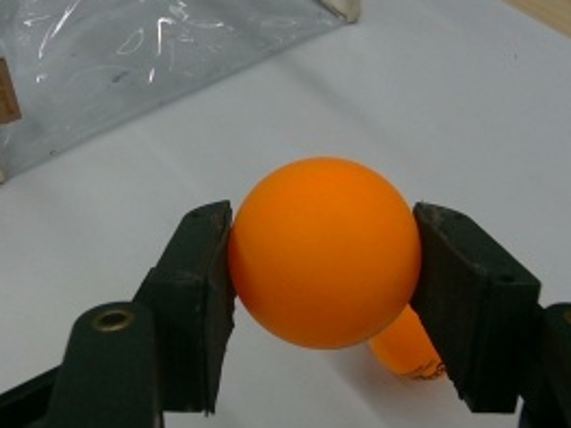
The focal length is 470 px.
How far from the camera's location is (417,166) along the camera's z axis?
0.250 meters

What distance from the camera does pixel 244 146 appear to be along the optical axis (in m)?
0.252

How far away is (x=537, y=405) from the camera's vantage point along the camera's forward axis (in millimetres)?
66

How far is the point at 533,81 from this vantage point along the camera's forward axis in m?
0.296

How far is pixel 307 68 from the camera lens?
0.956 feet

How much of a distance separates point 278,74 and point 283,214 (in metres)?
0.228

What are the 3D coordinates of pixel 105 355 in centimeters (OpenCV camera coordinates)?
(-2.3, 1.8, 5.9)

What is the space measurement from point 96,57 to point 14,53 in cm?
5.0

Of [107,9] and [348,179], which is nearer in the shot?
[348,179]

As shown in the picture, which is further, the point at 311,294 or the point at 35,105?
the point at 35,105

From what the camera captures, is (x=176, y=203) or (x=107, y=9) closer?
(x=176, y=203)

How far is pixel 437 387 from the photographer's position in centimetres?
18.6

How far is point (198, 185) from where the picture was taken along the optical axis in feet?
0.773

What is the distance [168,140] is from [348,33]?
0.479ft

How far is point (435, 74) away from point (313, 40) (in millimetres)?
81

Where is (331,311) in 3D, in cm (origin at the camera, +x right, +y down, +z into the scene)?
(0.7, 1.5, 7.2)

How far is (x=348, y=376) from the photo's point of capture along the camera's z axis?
0.186 meters

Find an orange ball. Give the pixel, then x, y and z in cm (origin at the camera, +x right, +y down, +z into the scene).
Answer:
(326, 250), at (0.6, 0.5, 6.9)
